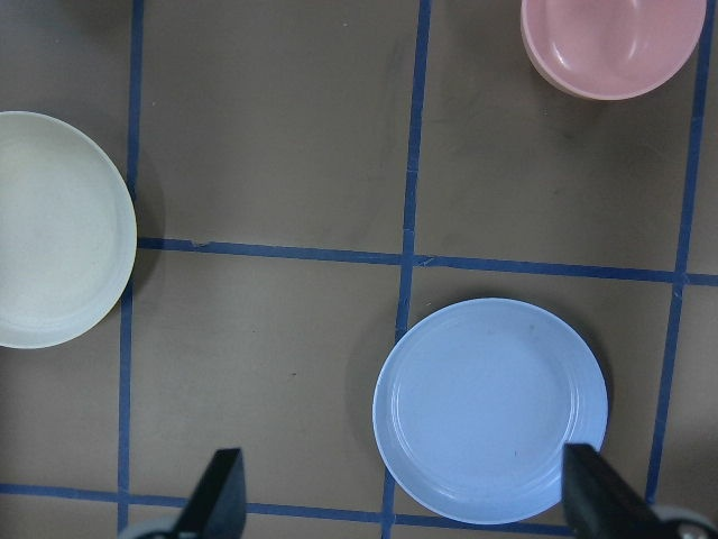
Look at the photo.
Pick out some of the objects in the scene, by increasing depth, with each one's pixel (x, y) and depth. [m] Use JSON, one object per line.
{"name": "pink bowl", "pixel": [600, 49], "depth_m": 0.435}
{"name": "white plate", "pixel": [68, 231], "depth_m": 0.460}
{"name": "white plate", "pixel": [476, 407], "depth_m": 0.470}

